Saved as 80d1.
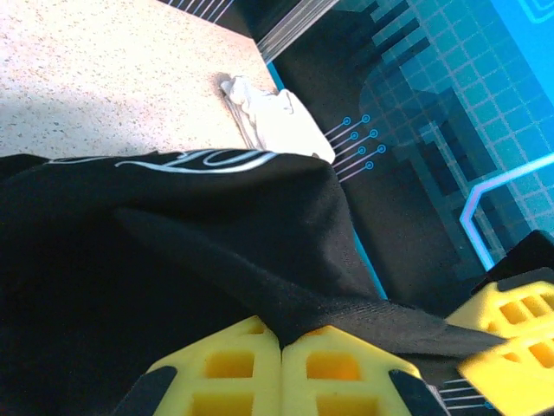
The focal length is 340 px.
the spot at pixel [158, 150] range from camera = 42.7 centimeters
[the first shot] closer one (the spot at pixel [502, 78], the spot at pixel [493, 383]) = the spot at pixel [493, 383]
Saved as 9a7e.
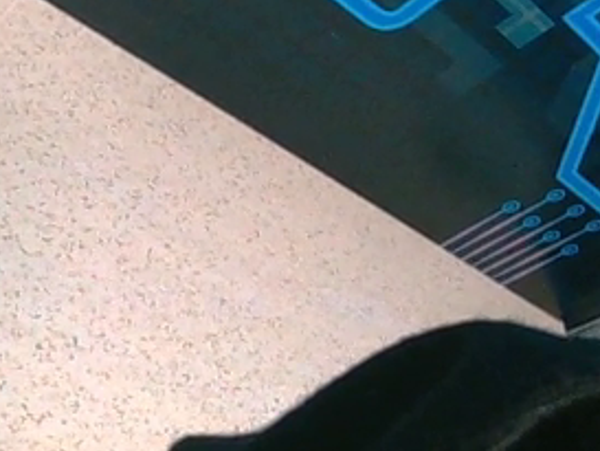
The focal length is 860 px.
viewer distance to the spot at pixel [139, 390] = 51.6 centimeters
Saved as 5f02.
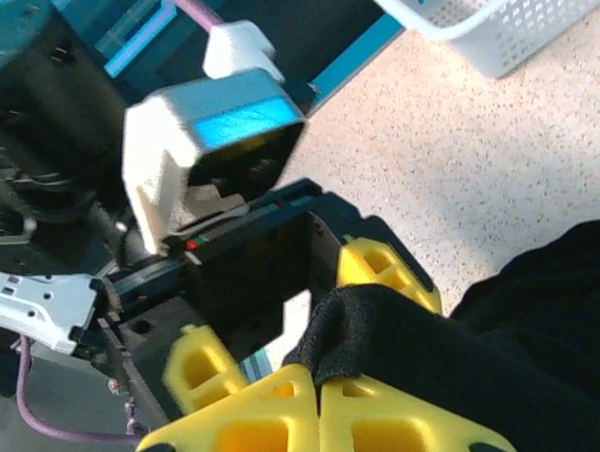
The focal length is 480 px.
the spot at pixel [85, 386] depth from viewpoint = 65.3 centimeters
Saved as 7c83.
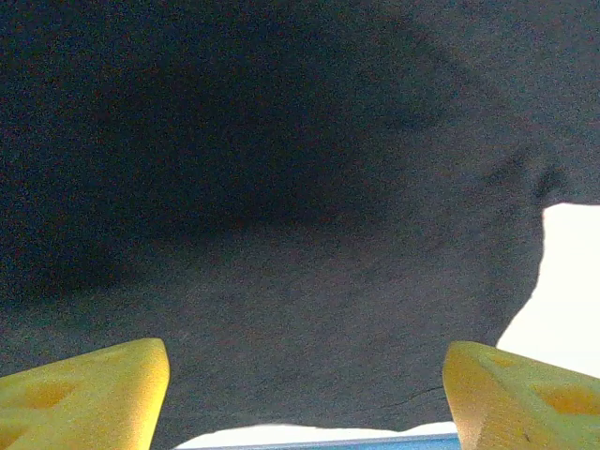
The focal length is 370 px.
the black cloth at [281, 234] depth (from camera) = 11.9 centimeters
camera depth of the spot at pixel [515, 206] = 13.9 centimeters
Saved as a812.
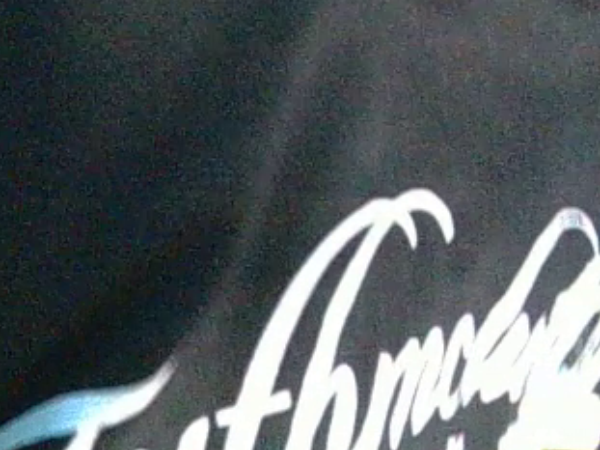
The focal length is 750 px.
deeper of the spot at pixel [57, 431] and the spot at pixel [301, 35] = the spot at pixel [301, 35]
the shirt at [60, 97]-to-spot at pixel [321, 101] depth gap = 3.2 centimeters
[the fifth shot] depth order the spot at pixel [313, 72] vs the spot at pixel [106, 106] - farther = the spot at pixel [313, 72]
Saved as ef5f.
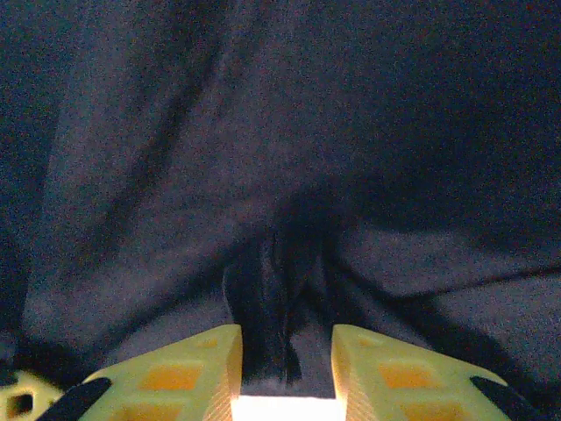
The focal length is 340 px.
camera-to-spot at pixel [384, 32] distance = 11.5 centimeters
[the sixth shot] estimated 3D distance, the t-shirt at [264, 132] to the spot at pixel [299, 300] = 6.8 centimeters
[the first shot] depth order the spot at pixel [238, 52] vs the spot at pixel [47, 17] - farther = the spot at pixel [238, 52]
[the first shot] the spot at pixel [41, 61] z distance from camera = 35.8 centimeters
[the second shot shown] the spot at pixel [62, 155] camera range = 55.9 centimeters
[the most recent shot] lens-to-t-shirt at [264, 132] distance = 13.4 centimeters
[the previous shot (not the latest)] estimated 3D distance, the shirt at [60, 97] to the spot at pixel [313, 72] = 4.5 centimeters
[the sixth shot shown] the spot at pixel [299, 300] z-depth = 13.7 centimeters
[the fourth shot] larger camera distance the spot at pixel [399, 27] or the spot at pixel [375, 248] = the spot at pixel [375, 248]
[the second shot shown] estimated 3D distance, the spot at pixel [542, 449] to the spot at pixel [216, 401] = 50.8 centimeters
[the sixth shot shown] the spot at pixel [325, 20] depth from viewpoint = 11.9 centimeters
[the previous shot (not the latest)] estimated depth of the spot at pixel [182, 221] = 11.3 centimeters
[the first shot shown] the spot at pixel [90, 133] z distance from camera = 36.4 centimeters
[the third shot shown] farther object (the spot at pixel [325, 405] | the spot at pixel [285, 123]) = the spot at pixel [285, 123]
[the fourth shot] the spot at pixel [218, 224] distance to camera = 11.3 centimeters
